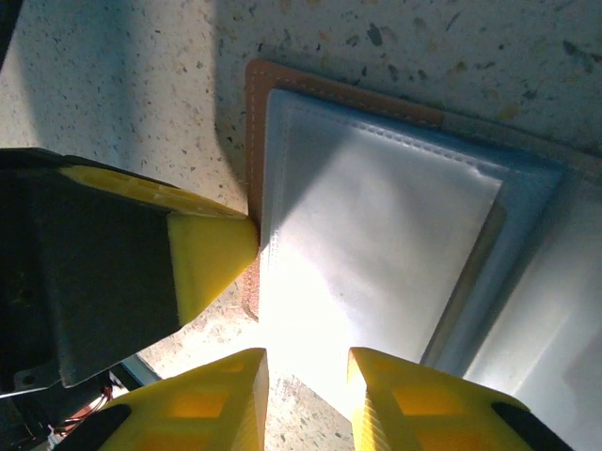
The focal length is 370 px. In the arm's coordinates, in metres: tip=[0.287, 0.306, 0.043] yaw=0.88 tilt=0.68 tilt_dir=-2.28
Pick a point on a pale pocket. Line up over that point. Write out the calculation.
Pale pocket: pixel (376, 254)
Going straight down, the gripper lands at: (357, 318)
Offset right in the picture ≈ 0.005 m
Offset up in the picture ≈ 0.024 m
Picture right, in the arm's axes = (cos(yaw), sin(yaw)) = (cos(0.88), sin(0.88)) = (0.637, 0.771)
Picture up, in the arm's axes = (-sin(yaw), cos(yaw)) = (-0.771, 0.637)
Move = offset right · picture right + offset up · picture up = 0.005 · (0.637, 0.771) + 0.024 · (-0.771, 0.637) = (-0.015, 0.019) m
Goal = tip + move = (0.287, 0.306) + (-0.015, 0.019) = (0.272, 0.325) m
Length of the move = √((-0.015)² + 0.019²) = 0.024 m
Lined up before moving (within 0.02 m)? 0.024 ≥ 0.02, so no
